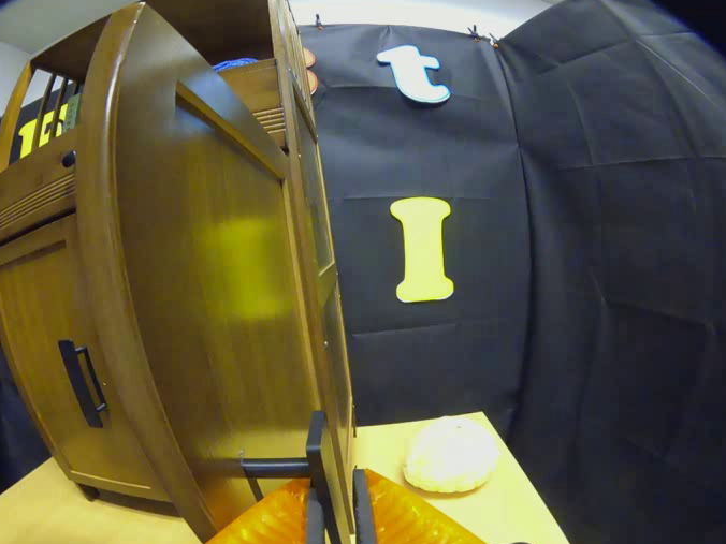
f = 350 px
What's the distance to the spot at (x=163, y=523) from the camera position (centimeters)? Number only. 37.7
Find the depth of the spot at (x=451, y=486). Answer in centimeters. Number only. 44.1
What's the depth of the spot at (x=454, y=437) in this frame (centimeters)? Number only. 51.2
